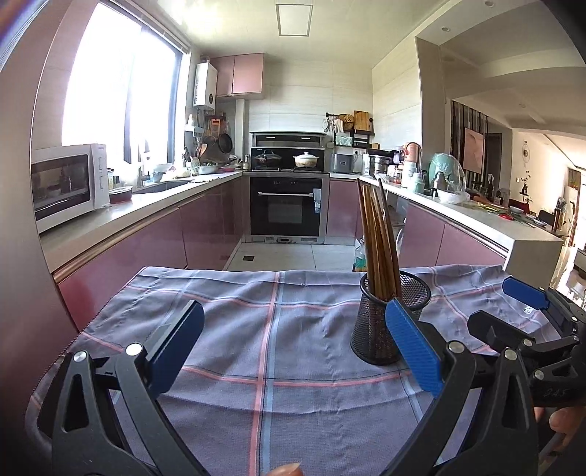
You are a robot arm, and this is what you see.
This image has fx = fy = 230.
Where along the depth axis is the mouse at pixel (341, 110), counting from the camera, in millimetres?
I can't spot any mouse.
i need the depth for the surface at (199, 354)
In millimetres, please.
about 238 millimetres
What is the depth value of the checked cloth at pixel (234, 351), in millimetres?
about 254 millimetres
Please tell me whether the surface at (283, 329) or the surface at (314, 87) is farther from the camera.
the surface at (314, 87)
